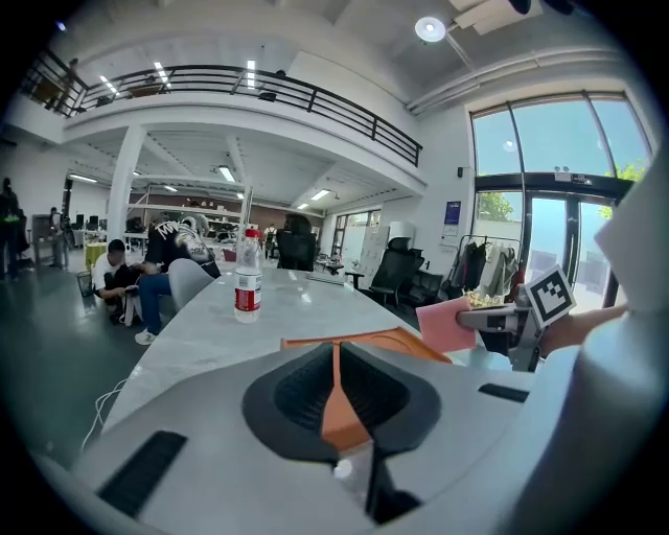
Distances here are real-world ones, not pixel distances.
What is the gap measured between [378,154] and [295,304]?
2.968m

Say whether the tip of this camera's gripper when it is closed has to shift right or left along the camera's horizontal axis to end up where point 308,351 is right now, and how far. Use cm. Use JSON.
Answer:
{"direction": "left", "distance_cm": 2.4}

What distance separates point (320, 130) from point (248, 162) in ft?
6.619

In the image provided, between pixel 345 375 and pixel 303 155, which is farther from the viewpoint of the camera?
pixel 303 155

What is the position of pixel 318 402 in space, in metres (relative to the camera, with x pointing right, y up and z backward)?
(-0.010, -0.085, -0.080)

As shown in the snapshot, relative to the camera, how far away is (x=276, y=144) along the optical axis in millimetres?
2346

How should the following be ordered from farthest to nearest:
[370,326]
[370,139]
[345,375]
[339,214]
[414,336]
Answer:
1. [339,214]
2. [370,139]
3. [370,326]
4. [414,336]
5. [345,375]

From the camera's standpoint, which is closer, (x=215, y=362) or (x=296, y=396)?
(x=296, y=396)

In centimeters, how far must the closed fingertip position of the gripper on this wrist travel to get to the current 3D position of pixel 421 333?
25.1

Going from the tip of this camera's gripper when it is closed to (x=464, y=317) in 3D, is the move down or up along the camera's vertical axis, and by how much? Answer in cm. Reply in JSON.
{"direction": "down", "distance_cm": 3.6}

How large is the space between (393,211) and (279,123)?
3130mm

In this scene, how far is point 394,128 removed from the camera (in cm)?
257.9

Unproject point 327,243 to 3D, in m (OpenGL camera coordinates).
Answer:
(-0.214, 0.773, -5.415)

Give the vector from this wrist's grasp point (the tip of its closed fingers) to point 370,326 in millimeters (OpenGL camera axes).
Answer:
(104, -131, -348)

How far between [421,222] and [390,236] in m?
0.754

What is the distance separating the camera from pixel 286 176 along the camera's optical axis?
359.9 centimetres

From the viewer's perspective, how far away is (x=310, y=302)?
56.3 cm

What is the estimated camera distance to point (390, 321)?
0.512 m

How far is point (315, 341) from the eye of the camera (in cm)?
23.4

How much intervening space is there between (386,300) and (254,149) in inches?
137.14

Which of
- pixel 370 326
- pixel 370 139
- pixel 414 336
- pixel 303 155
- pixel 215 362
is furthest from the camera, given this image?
pixel 303 155

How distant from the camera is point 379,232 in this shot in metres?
3.628

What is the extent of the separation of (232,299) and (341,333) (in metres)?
0.356

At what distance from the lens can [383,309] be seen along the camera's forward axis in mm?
612

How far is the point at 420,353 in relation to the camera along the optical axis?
9.27 inches

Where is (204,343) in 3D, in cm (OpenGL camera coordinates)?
(-25.4, -15.1, -24.0)

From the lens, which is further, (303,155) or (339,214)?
(339,214)
